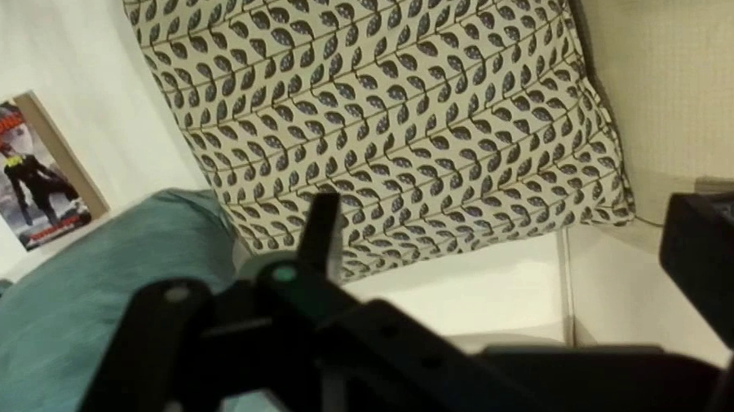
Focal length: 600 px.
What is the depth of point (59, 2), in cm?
69.2
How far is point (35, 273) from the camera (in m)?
0.74
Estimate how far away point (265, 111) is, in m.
0.56
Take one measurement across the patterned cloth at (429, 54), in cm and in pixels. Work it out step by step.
Actual span ~ 40.3 cm
Endpoints: (176, 117), (572, 20)
Span in the image = sqrt((572 - 176)**2 + (117 - 20)**2) = 408 px
